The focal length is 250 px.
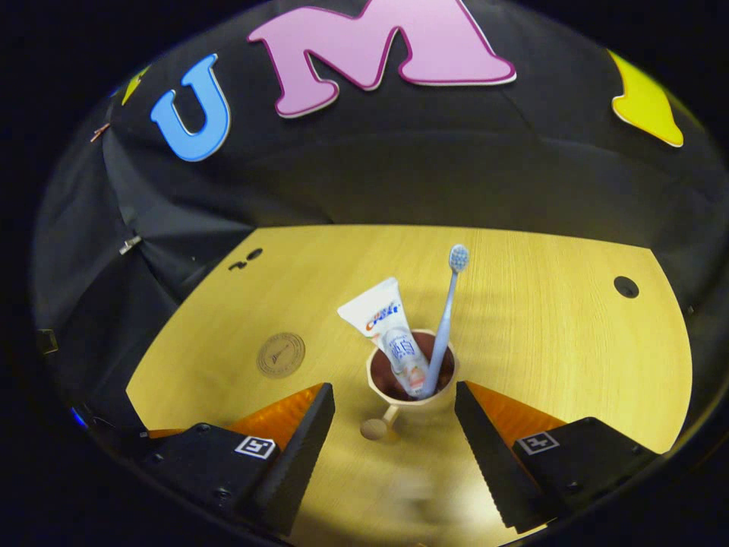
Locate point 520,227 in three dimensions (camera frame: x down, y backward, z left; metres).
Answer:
(-0.102, -0.384, -0.291)

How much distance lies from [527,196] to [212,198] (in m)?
0.77

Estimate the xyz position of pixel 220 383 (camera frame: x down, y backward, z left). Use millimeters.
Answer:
(202, -316, 247)

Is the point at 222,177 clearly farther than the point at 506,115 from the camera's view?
Yes

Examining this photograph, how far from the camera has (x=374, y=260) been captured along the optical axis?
1.471ft

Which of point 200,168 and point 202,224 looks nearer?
point 200,168

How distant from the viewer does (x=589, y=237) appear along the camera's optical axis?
0.32 metres

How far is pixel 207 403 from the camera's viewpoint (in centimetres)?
28.6

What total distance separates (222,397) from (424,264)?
424 millimetres

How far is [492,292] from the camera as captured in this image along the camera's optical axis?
0.31 meters

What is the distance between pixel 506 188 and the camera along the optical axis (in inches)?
12.92

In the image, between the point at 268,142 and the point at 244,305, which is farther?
the point at 244,305

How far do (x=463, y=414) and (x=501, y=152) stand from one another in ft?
1.21

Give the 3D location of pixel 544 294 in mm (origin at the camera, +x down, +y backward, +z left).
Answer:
(32, -275, -253)

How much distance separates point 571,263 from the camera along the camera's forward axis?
11.64 inches

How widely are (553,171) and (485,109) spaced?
0.15 metres

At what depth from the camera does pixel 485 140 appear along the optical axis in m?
0.27

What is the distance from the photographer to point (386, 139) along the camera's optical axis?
328 mm

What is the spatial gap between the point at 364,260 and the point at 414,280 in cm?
11.7

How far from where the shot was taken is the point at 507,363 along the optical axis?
8.89 inches

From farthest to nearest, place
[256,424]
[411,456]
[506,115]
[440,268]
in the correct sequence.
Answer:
[440,268]
[506,115]
[411,456]
[256,424]

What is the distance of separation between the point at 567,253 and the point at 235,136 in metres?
0.69

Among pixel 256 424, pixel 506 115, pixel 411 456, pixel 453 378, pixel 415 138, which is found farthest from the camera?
pixel 415 138
